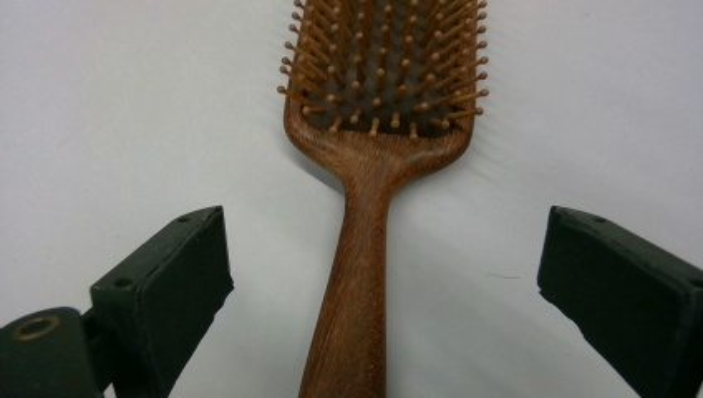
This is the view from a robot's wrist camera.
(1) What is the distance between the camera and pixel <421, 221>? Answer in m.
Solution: 0.155 m from the camera.
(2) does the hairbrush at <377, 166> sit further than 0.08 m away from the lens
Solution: yes
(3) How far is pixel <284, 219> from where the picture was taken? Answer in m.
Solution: Its depth is about 0.157 m.
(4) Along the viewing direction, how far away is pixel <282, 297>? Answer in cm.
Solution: 14.7 cm from the camera.
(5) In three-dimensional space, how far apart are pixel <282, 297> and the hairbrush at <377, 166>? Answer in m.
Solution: Approximately 0.066 m.
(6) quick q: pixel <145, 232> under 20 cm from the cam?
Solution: yes
